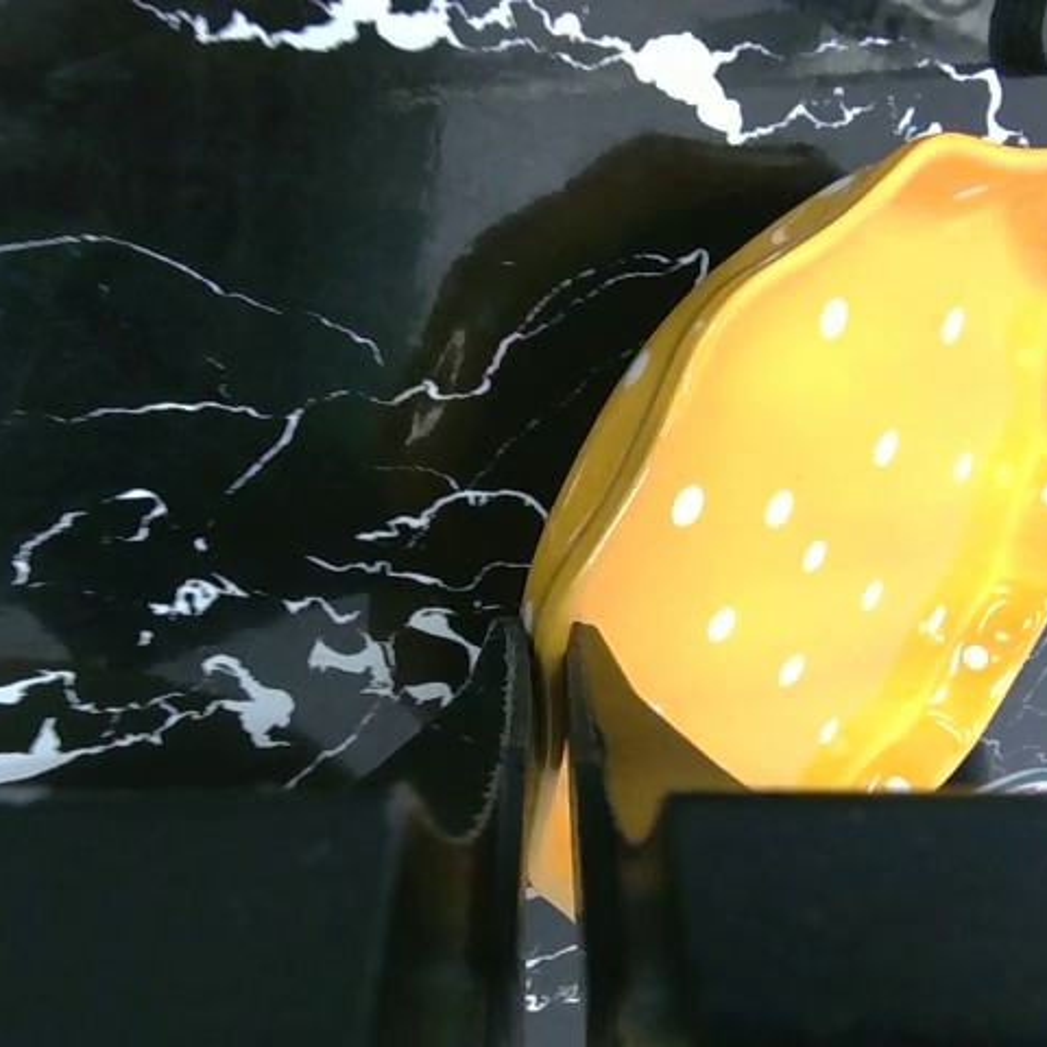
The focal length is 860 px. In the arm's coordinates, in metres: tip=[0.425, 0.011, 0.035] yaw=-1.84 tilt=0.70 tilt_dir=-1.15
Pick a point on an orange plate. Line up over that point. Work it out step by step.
Orange plate: at (816, 528)
Where the gripper would land: (478, 584)
Gap right in the image ≈ 0.080 m
Gap up in the image ≈ -0.003 m
Image right, in the arm's axes = (cos(yaw), sin(yaw)) = (cos(-1.84), sin(-1.84)) = (-0.266, -0.964)
Image up, in the arm's axes = (-sin(yaw), cos(yaw)) = (0.964, -0.266)
Move = gap right * image right + gap up * image up = 0.080 * (-0.266, -0.964) + (-0.003) * (0.964, -0.266) = (-0.024, -0.076) m
Target = tip + move = (0.425, 0.011) + (-0.024, -0.076) = (0.401, -0.065) m
Distance to move = sqrt((-0.024)^2 + (-0.076)^2) = 0.080 m
Lined up before moving (within 0.02 m)? 0.080 >= 0.02, so no
